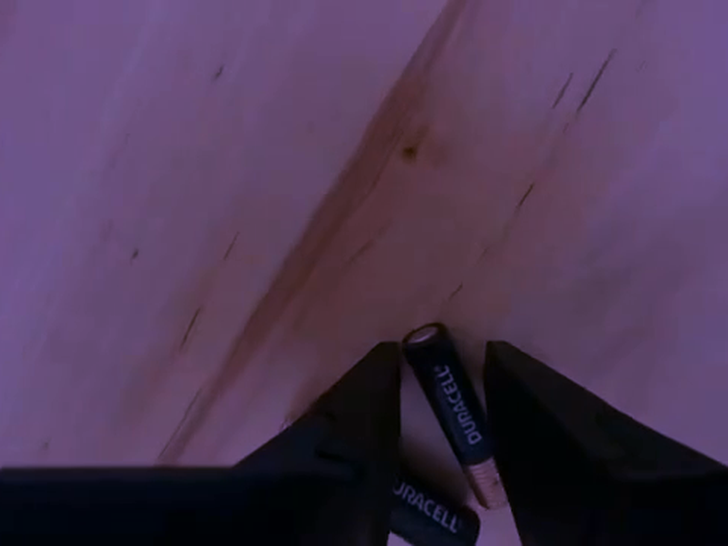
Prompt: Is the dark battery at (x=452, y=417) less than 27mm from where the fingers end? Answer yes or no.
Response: yes

